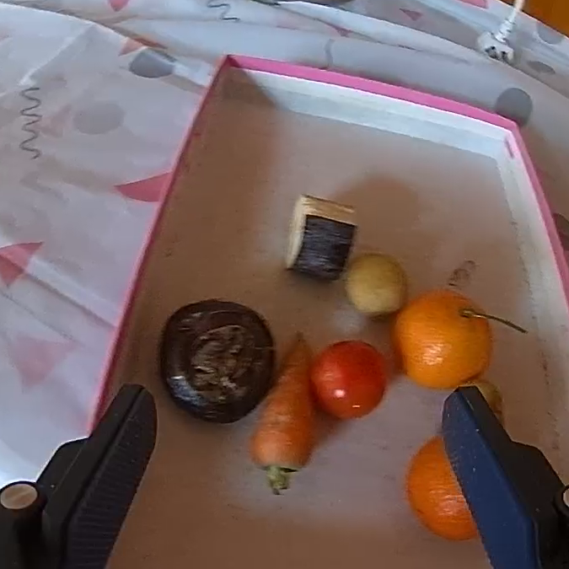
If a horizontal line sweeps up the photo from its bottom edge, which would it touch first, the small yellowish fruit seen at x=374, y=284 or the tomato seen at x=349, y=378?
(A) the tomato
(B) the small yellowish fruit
A
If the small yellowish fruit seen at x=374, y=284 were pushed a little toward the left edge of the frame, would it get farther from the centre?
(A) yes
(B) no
B
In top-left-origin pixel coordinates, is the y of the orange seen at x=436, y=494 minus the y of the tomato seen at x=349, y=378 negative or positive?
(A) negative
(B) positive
B
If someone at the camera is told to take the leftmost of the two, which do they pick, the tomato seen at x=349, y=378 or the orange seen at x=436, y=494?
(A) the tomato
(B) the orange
A
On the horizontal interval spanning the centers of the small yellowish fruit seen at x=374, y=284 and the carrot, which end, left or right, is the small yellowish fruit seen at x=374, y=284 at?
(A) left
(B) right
B
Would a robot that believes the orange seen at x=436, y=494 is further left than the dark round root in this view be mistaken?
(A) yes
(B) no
A
